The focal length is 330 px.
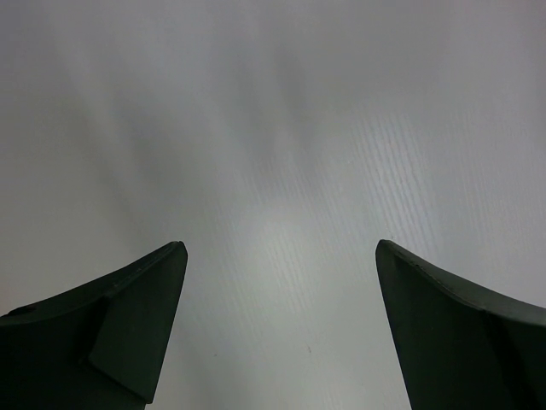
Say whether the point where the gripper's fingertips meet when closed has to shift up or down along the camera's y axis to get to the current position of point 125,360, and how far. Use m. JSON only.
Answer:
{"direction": "down", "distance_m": 0.024}

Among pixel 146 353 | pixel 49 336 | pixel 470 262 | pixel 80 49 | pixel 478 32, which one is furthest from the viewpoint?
pixel 470 262

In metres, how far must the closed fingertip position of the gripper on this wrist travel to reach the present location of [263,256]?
0.138

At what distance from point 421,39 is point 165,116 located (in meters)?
0.210

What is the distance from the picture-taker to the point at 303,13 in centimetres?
25.0

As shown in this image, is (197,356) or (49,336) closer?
(49,336)

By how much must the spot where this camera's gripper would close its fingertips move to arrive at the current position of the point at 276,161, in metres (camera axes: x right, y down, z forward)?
(-0.001, -0.054, 0.121)

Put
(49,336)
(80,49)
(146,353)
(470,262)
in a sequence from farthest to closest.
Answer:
(470,262) > (80,49) > (146,353) > (49,336)

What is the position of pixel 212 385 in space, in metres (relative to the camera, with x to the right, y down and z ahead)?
(-0.060, 0.166, 0.305)

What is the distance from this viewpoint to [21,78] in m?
0.240

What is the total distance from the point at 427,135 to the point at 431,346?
0.225 meters

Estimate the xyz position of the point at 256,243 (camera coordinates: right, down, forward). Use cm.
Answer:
(-1.8, 3.2, 28.2)

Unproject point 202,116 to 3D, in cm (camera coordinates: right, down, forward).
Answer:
(-5.8, -6.9, 25.8)

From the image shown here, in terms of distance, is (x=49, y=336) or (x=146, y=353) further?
(x=146, y=353)

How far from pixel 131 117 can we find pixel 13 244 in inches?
5.51

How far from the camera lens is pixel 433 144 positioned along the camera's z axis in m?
0.280

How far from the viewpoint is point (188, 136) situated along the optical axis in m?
0.259

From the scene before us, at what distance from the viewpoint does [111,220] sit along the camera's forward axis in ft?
0.873

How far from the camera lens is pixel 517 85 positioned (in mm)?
277

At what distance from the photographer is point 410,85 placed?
0.269m

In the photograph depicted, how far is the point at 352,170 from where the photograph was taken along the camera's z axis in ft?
0.912

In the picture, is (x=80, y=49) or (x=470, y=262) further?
(x=470, y=262)

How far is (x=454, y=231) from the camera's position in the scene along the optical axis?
29.9 cm

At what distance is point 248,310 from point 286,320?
36 millimetres

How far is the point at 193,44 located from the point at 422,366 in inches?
9.75

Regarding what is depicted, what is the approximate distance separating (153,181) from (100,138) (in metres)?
0.050

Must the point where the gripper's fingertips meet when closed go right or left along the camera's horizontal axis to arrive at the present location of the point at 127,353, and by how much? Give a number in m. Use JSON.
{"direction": "left", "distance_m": 0.043}
